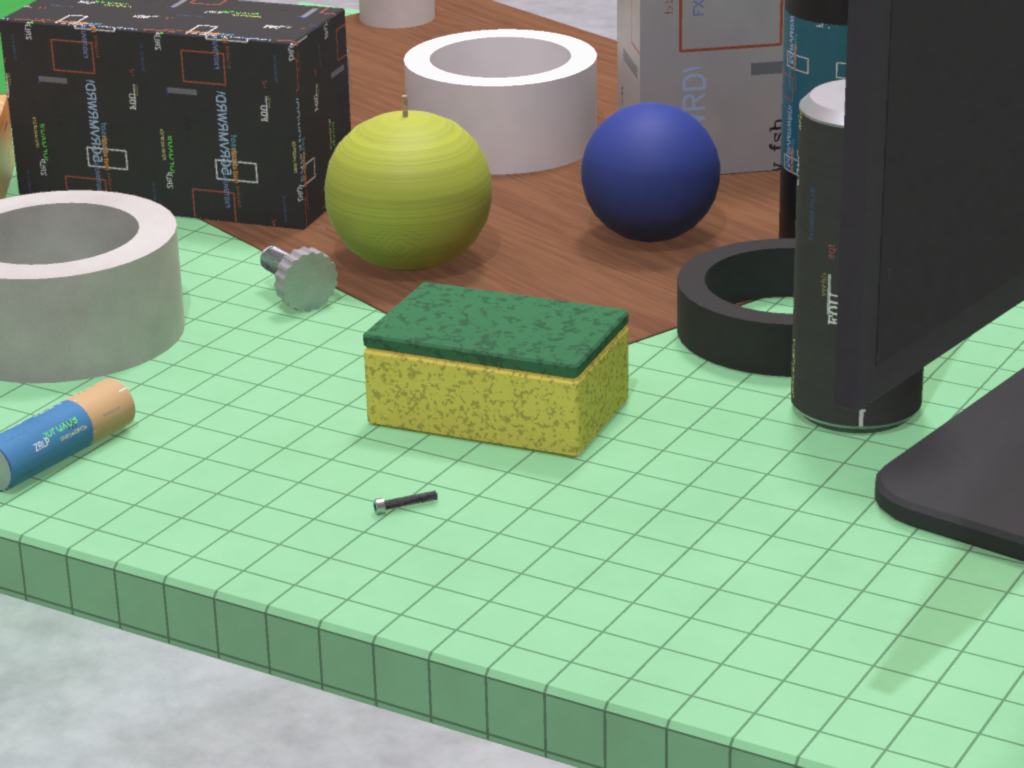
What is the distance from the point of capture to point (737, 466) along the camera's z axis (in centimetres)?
93.5

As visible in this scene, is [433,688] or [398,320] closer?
[433,688]

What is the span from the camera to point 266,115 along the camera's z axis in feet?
3.804

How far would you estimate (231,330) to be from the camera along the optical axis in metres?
1.069

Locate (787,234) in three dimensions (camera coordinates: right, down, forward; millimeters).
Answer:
(131, -71, 1135)

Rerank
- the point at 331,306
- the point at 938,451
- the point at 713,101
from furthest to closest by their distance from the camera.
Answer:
the point at 713,101 > the point at 331,306 > the point at 938,451

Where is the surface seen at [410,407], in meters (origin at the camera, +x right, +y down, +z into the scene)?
(-0.041, 0.009, 0.963)

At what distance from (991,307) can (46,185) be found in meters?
0.616

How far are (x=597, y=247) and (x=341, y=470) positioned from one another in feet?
0.840

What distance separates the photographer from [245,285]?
1.117 metres

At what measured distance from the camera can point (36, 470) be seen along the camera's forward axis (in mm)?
932

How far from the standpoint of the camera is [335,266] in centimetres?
108.6

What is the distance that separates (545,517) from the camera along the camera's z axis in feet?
2.951

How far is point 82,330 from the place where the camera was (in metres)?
1.015

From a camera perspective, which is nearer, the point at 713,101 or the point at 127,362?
the point at 127,362

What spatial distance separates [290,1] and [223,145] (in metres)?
3.841

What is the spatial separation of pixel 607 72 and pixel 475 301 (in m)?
0.449
